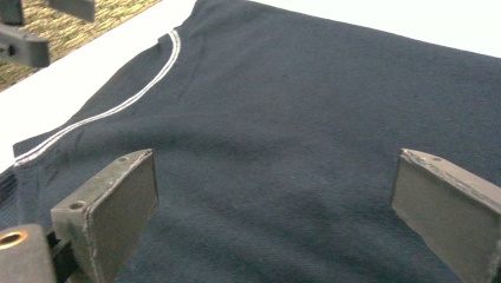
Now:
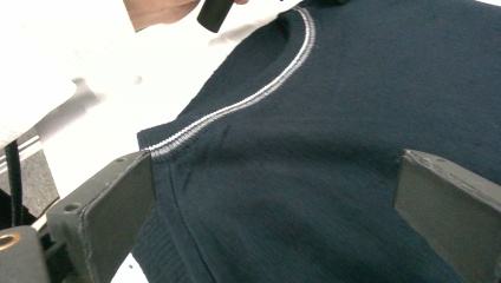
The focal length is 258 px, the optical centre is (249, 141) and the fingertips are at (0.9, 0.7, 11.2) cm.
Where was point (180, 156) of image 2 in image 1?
[46, 159]
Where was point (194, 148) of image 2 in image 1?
[57, 152]
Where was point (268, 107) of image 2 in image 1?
[126, 114]
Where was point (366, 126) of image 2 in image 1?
[197, 119]
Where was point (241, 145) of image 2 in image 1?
[93, 145]
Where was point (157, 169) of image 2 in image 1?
[28, 172]
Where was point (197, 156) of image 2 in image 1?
[61, 158]
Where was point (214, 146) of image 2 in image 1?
[72, 149]
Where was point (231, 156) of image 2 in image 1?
[87, 154]
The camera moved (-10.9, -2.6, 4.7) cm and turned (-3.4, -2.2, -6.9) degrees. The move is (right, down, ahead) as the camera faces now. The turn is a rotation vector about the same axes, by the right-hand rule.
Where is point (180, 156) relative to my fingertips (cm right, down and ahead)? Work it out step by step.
Match in image 1: (46, 159)
Lens distortion: small
With the camera's turn undone = (46, 159) rotated by (3.4, 2.2, 6.9) degrees = (62, 120)
Shift in x = 62 - 180 = -118 px
Pixels from centre = 62 - 249 = -187 px
Depth = (focal length * move right - pixels from centre * move ahead) / shift = (258 * (-10.9) - (-187) * 4.7) / (-118) = (-2812.2 - (-878.9)) / (-118) = -1933.3 / (-118) = 16.4 cm
Right of the camera = (x - centre x) * depth / focal length = (180 - 249) * 16.4 / 258 = -4.4 cm
Down from the camera = (y - centre y) * depth / focal length = (156 - 141) * 16.4 / 258 = 1.0 cm
Offset = (right, down, depth) - fingertips = (-4.4, 1.0, 16.4) - (0.9, 0.7, 11.2) = (-5.3, 0.3, 5.2) cm
If I closed now, would that point be between the fingertips? no
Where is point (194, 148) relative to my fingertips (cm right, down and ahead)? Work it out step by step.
Match in image 1: (57, 152)
Lens distortion: small
With the camera's turn undone = (57, 152) rotated by (3.4, 2.2, 6.9) degrees = (73, 115)
Shift in x = 73 - 194 = -121 px
Pixels from centre = 73 - 249 = -176 px
Depth = (focal length * move right - pixels from centre * move ahead) / shift = (258 * (-10.9) - (-176) * 4.7) / (-121) = (-2812.2 - (-827.2)) / (-121) = -1985 / (-121) = 16.4 cm
Right of the camera = (x - centre x) * depth / focal length = (194 - 249) * 16.4 / 258 = -3.5 cm
Down from the camera = (y - centre y) * depth / focal length = (148 - 141) * 16.4 / 258 = 0.4 cm
Offset = (right, down, depth) - fingertips = (-3.5, 0.4, 16.4) - (0.9, 0.7, 11.2) = (-4.4, -0.3, 5.2) cm
If I closed now, would that point be between the fingertips? no
